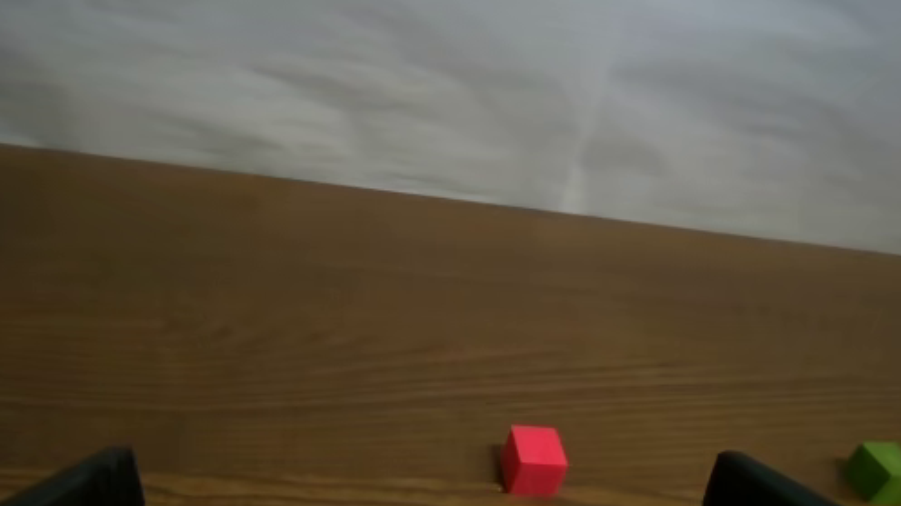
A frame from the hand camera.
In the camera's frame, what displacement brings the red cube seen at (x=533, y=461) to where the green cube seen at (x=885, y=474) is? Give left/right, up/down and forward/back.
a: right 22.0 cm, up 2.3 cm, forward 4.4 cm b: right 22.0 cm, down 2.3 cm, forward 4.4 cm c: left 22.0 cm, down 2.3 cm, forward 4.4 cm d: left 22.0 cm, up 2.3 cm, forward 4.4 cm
b
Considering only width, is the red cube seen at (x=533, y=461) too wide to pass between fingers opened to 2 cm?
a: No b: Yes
b
